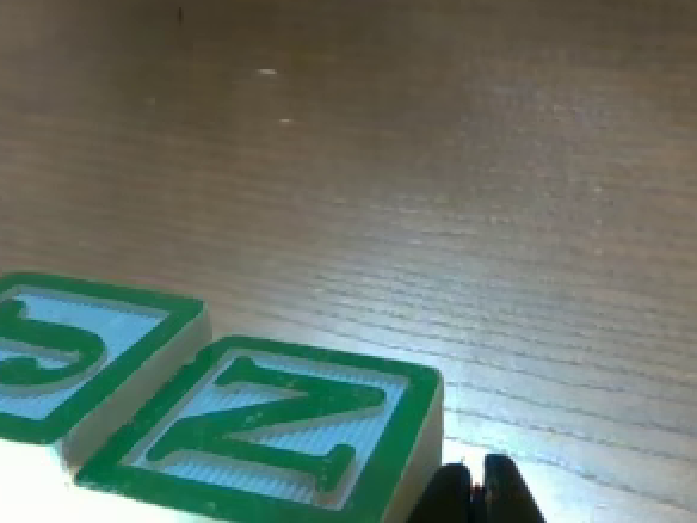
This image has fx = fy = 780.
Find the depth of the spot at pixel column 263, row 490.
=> Estimated at 8.6 cm.
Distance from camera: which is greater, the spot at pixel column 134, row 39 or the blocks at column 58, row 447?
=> My answer is the spot at pixel column 134, row 39.
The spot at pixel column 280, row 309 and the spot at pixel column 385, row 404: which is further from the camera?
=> Farther: the spot at pixel column 280, row 309
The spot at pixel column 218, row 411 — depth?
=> Close to 9.9 cm.
